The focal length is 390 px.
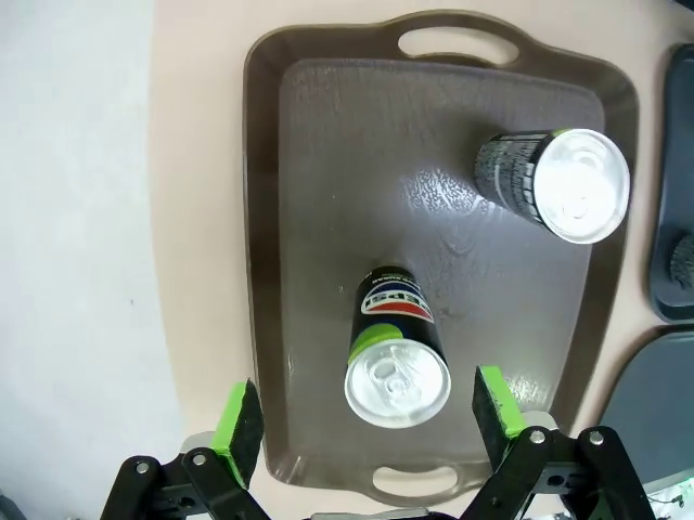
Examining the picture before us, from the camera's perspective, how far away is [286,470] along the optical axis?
348 mm

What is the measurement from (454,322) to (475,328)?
19mm

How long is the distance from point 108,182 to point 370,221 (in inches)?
8.54

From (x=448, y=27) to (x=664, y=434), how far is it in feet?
1.674

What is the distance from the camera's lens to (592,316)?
0.285m

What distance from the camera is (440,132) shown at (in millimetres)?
252

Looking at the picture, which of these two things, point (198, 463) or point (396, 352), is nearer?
point (198, 463)

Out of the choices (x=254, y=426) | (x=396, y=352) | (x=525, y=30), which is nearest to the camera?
(x=254, y=426)

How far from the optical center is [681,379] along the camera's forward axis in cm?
32.5

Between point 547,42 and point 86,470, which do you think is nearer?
point 547,42

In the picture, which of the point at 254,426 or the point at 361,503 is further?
the point at 361,503

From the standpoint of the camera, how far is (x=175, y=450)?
375mm

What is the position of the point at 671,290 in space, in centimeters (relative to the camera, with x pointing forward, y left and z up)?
(28.8, -30.3, -1.0)

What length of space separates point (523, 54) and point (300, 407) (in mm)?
336

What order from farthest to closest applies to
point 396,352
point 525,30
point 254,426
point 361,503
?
point 361,503 > point 525,30 > point 396,352 > point 254,426

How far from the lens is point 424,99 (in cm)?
24.4

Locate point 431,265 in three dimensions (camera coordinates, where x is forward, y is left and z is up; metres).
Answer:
(0.285, -0.056, 0.010)

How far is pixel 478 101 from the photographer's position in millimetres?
243

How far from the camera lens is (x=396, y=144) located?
0.839 feet

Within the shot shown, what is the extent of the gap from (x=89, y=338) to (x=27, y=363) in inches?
5.47

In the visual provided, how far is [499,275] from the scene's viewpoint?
0.286 m

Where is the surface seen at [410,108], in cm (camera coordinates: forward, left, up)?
(24.7, -3.8, 11.6)
